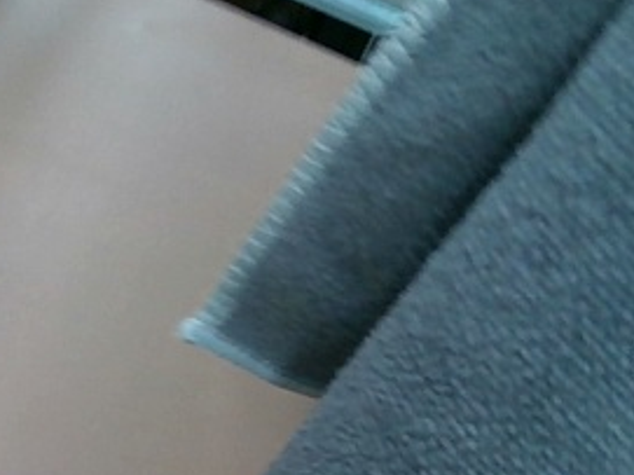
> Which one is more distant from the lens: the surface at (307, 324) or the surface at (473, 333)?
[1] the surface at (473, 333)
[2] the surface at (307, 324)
[2]
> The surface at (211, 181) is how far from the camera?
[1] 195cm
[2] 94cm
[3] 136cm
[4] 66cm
[2]
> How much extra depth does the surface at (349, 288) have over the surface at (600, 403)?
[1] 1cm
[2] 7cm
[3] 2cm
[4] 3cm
[4]
